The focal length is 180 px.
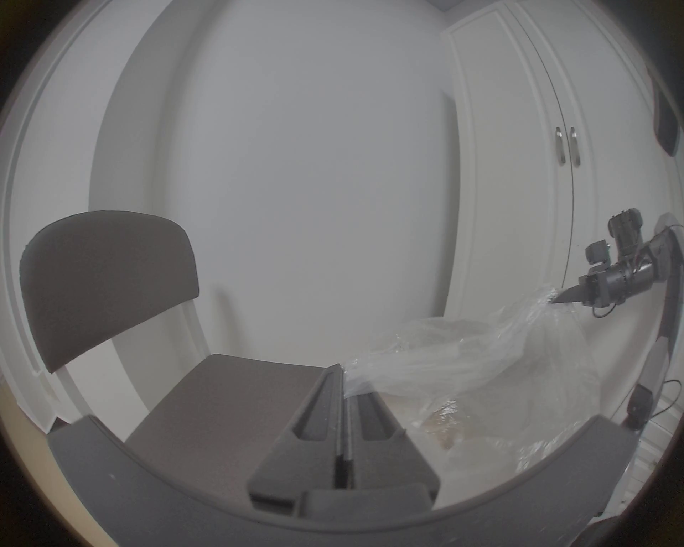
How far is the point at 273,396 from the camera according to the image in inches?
12.22

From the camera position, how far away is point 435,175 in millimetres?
771

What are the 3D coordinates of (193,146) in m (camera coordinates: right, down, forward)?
(-0.471, -0.400, 0.402)

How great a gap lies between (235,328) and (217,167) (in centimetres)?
54.8

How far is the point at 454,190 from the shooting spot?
2.758ft

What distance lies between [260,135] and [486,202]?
0.779 m

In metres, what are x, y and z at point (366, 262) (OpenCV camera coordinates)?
(0.094, -0.046, 0.740)

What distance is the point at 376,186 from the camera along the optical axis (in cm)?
67.7

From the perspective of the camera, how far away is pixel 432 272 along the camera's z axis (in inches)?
35.73

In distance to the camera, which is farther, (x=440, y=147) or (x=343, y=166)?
(x=440, y=147)

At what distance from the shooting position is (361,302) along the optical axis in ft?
2.547

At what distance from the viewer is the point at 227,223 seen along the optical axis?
20.14 inches

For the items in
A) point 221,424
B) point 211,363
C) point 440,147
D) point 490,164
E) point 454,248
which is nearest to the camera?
point 221,424

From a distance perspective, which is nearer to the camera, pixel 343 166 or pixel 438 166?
pixel 343 166

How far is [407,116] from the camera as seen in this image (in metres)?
0.646

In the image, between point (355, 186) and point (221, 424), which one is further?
point (355, 186)

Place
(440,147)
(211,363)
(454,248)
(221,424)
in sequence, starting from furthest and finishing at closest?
(454,248) → (440,147) → (211,363) → (221,424)

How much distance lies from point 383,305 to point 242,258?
0.611 metres

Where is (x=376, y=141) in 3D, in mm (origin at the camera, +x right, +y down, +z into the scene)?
(132, -524, 629)

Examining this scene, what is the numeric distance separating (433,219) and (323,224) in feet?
1.804

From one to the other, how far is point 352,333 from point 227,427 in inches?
24.54

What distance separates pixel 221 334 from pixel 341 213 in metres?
0.626

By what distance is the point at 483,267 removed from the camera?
1.779ft
